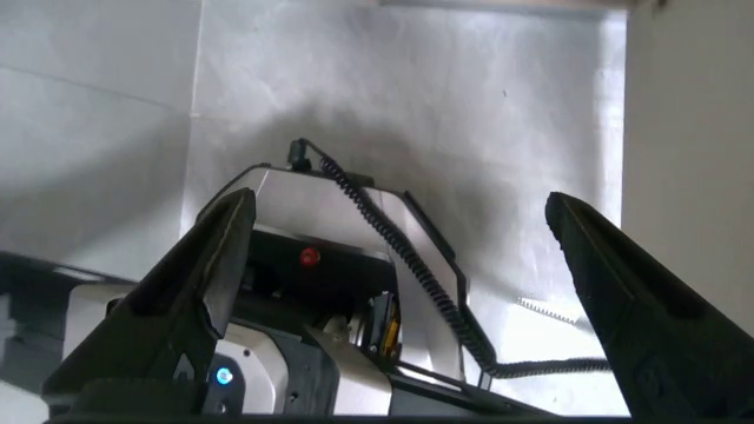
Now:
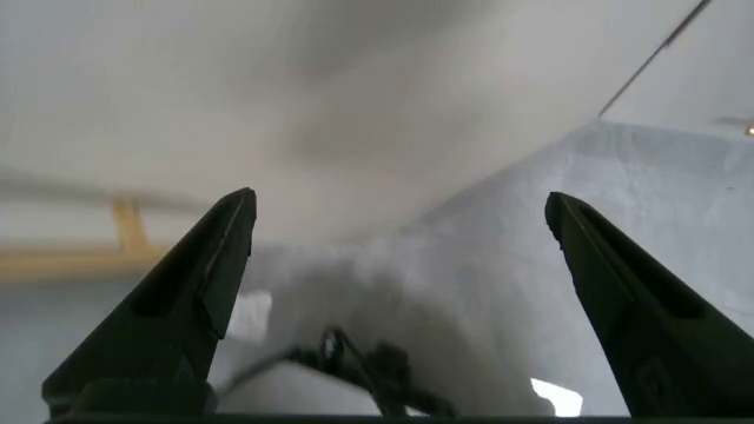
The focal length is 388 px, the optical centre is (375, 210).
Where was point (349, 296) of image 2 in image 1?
hidden
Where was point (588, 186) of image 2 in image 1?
[614, 92]
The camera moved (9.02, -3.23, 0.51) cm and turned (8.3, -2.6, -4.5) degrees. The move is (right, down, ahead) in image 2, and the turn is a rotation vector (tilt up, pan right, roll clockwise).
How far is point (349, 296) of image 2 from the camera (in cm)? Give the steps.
Same point in image 1: hidden, so can't triangulate
Estimated depth ≈ 78.0 cm
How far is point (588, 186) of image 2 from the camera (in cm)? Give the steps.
Same point in image 1: (614, 92)
Lens distortion: small
Corrected for the turn = (614, 92) rotated by (-8.3, 2.6, 4.5) degrees = (638, 168)
Shift in x = 638 - 588 = 50 px
Pixels from centre = 638 - 375 = 263 px
Depth = (focal length * move right - pixels from centre * move ahead) / shift = (388 * 9.02 - 263 * 0.51) / 50 = (3499.76 - 134.13) / 50 = 3365.63 / 50 = 67.3 cm
